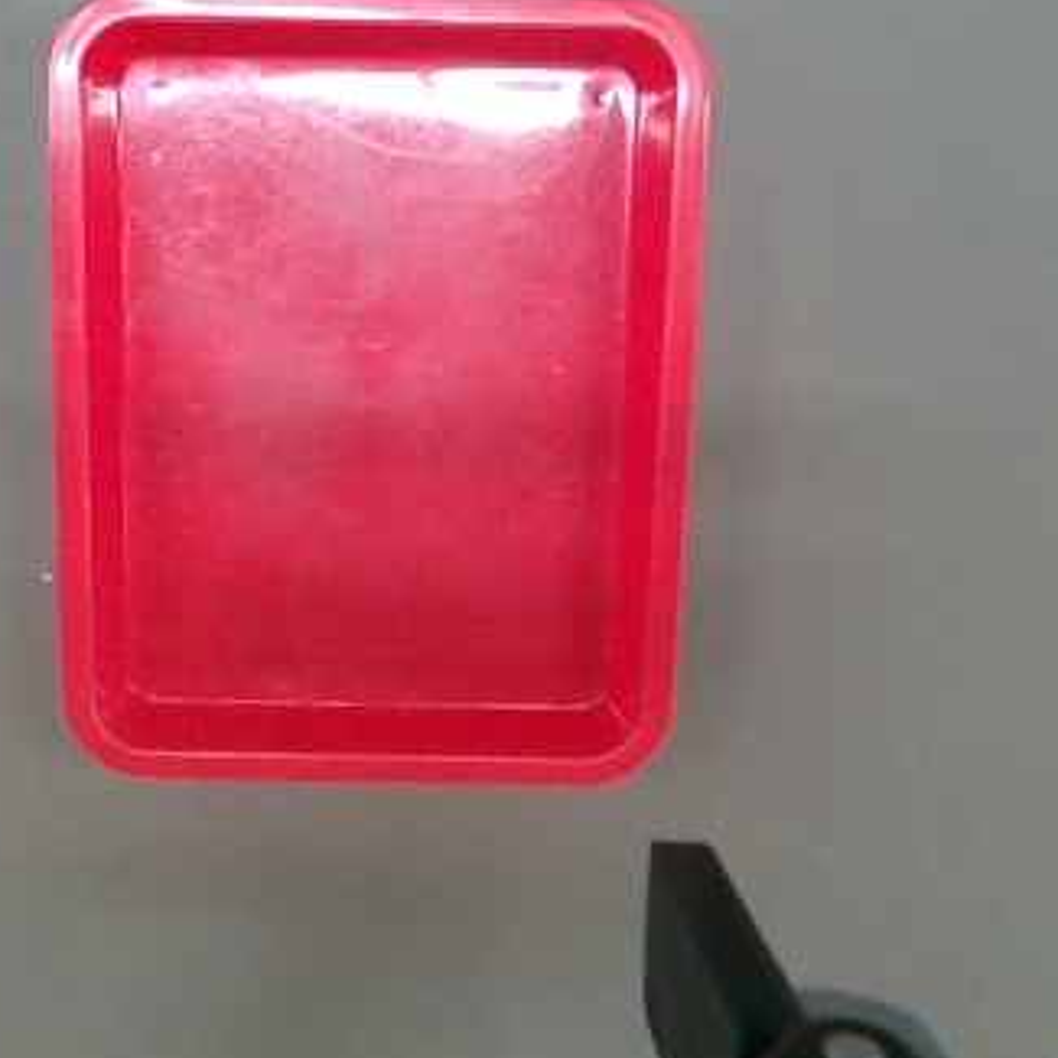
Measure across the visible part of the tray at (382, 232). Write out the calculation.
Actual span ≈ 26.2 cm
Edge pixels: (56, 381), (690, 389)
Span in the image = √((690 - 56)² + (389 - 381)²) = 634 px
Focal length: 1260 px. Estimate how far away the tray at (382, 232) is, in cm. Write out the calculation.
Distance from the camera = focal length × actual span / span in the image = 1260 × 26.2 / 634 = 52.1 cm
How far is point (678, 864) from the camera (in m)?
0.14
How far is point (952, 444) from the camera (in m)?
0.55
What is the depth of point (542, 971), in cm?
59.4
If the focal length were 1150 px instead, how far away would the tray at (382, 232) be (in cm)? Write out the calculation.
Distance from the camera = focal length × actual span / span in the image = 1150 × 26.2 / 634 = 47.5 cm
